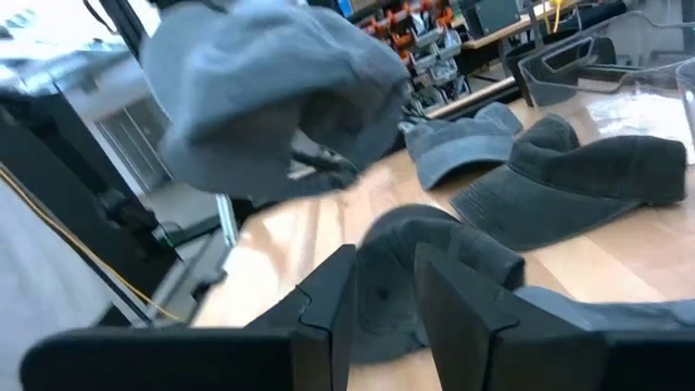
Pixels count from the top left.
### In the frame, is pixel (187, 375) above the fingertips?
no

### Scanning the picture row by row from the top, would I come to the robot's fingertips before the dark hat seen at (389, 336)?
yes

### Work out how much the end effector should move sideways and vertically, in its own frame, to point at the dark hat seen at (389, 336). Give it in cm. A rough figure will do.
right 2 centimeters, down 15 centimeters

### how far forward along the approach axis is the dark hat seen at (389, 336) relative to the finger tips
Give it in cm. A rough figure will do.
about 13 centimeters

